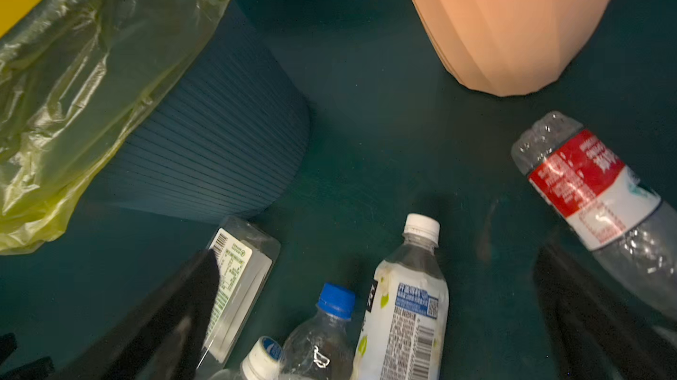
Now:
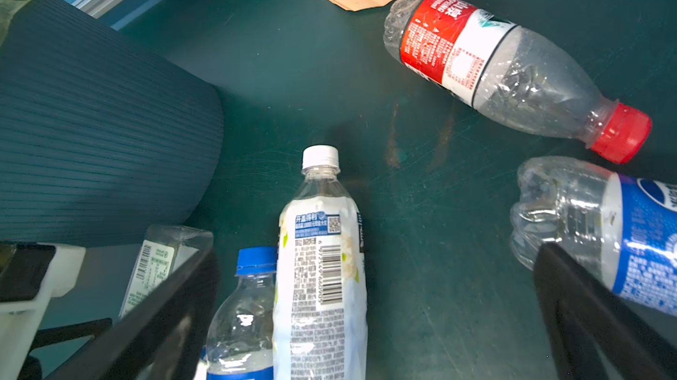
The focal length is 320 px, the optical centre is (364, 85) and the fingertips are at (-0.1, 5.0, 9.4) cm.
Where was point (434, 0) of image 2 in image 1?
[582, 141]
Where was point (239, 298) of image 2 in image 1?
[317, 333]
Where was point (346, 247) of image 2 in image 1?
[438, 333]
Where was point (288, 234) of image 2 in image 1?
[388, 296]
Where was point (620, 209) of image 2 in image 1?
out of view
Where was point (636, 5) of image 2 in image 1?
out of view
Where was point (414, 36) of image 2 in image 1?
[555, 167]
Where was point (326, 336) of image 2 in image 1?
out of view
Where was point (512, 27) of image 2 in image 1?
[659, 203]
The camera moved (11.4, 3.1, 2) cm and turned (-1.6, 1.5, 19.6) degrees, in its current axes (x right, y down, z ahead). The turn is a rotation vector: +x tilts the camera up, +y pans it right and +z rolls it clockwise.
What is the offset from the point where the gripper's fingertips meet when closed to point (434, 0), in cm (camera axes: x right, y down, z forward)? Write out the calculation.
Match in image 1: (582, 141)
Lens distortion: small
Without the rotation = (582, 141) rotated by (1.6, -1.5, -19.6) degrees = (574, 58)
Disparity in x = 574 - 434 = 140 px
Pixels from centre = 574 - 364 = 210 px
Depth = (focal length · move right - pixels from centre · move ahead) / disparity = (320 · 11.4 - 210 · 2) / 140 = (3648 - 420) / 140 = 3228 / 140 = 23.1 cm
Right of the camera ≈ 5.0 cm
Down from the camera ≈ -5.7 cm
From the fingertips = (right, down, depth) - fingertips = (5.0, -5.7, 23.1) - (-0.1, 5.0, 9.4) = (5.1, -10.7, 13.7) cm
Would closing now pinch that exact spot? no
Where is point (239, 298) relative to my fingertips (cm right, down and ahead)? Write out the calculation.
Match in image 1: (317, 333)
Lens distortion: small
Without the rotation = (317, 333) rotated by (1.6, -1.5, -19.6) degrees = (392, 322)
Disparity in x = 392 - 239 = 153 px
Pixels from centre = 392 - 364 = 28 px
Depth = (focal length · move right - pixels from centre · move ahead) / disparity = (320 · 11.4 - 28 · 2) / 153 = (3648 - 56) / 153 = 3592 / 153 = 23.5 cm
Right of the camera ≈ -9.3 cm
Down from the camera ≈ 14.7 cm
From the fingertips = (right, down, depth) - fingertips = (-9.3, 14.7, 23.5) - (-0.1, 5.0, 9.4) = (-9.2, 9.7, 14.1) cm
Would closing now pinch that exact spot? no
